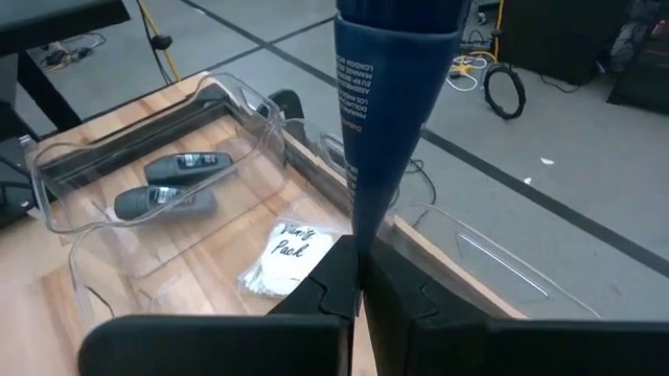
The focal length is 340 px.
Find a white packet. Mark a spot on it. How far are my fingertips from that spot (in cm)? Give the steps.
Where the fingertips would meet: pixel (364, 247), depth ≈ 10.9 cm
White packet: pixel (287, 251), depth ≈ 34.5 cm
Forward = object depth - fingertip depth = 34.5 - 10.9 = 23.6 cm
Right of the fingertips ≈ -5.5 cm
Down from the fingertips ≈ 4.4 cm
Total distance = √(forward² + right² + down²) = √(23.6² + (-5.5)² + 4.4²) = 24.6 cm
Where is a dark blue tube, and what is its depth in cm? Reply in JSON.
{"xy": [382, 104], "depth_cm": 7.4}
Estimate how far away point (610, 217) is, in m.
1.350
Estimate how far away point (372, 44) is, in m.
0.068
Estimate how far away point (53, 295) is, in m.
0.375
